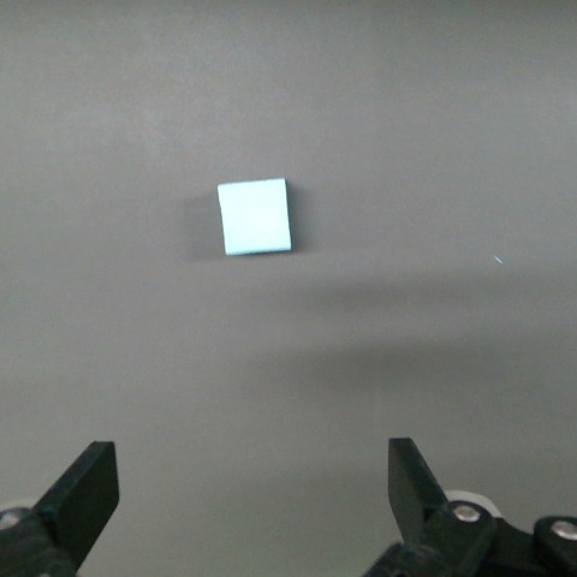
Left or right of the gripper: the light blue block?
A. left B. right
A.
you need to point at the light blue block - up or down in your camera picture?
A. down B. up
B.
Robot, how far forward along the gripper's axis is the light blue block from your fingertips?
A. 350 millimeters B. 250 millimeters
B.
